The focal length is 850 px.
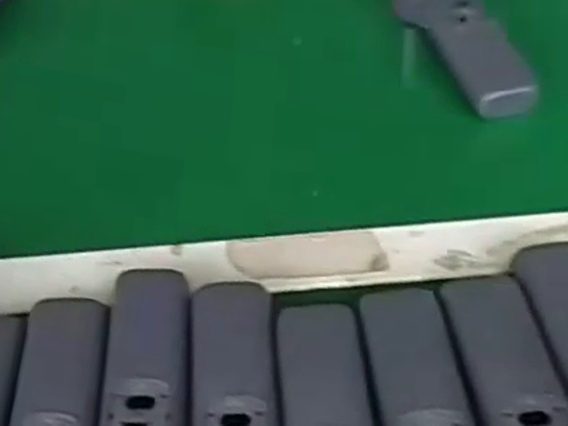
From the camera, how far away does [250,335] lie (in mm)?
438

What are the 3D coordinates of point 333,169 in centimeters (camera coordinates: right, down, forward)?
(3.8, -3.6, 70.4)

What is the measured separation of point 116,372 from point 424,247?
0.19 metres

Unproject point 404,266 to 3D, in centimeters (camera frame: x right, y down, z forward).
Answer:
(6.5, 2.9, 49.2)

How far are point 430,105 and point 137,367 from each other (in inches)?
14.46

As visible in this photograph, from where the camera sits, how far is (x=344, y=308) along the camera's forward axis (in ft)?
1.47

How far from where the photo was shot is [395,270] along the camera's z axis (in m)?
0.49

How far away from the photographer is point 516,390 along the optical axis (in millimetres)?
420

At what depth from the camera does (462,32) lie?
605mm

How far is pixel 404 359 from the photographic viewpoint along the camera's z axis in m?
0.43

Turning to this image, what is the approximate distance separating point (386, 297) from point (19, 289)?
20.2 centimetres

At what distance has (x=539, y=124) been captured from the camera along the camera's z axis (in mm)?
687

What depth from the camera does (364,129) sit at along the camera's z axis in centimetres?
70.0

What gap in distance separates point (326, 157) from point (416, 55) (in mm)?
109

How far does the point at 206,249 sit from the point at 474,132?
0.29 metres

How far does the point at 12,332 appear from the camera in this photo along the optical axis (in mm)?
435

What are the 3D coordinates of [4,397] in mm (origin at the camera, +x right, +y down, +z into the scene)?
(-140, 92, 414)
